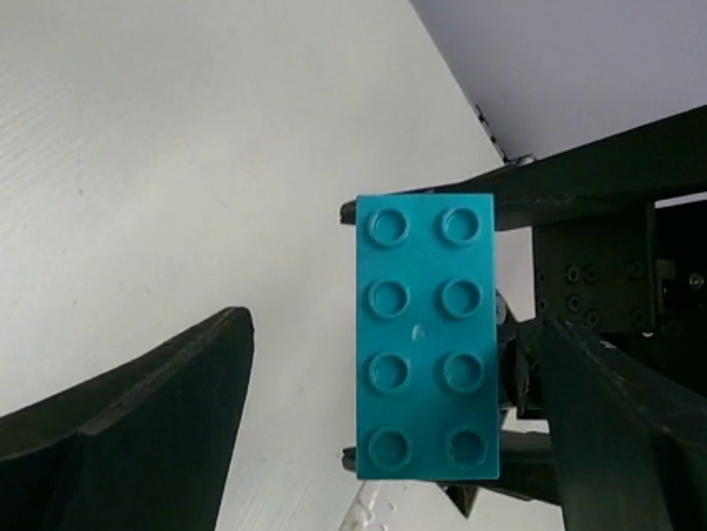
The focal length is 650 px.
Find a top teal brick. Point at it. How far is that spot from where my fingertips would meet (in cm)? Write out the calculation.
Where the fingertips would meet: pixel (392, 324), depth: about 14.9 cm
Top teal brick: pixel (426, 335), depth: about 15.1 cm
Forward = object depth - fingertip depth = 15.1 - 14.9 = 0.2 cm
Right of the fingertips: about 0.8 cm
Down from the fingertips: about 0.3 cm
Total distance = sqrt(forward^2 + right^2 + down^2) = sqrt(0.2^2 + 0.8^2 + 0.3^2) = 0.9 cm
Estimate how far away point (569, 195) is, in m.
0.178
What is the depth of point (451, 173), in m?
0.648
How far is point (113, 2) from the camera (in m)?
0.398
